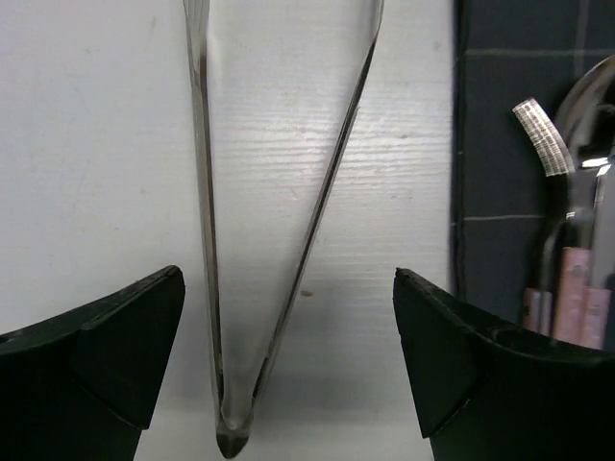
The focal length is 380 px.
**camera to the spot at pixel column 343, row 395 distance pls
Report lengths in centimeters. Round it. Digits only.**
20

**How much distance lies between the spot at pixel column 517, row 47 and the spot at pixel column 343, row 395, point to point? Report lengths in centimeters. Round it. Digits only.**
20

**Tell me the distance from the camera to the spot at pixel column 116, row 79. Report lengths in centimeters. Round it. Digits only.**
19

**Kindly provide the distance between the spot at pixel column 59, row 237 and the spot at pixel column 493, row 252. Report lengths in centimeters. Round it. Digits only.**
23

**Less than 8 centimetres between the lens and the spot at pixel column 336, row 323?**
nope

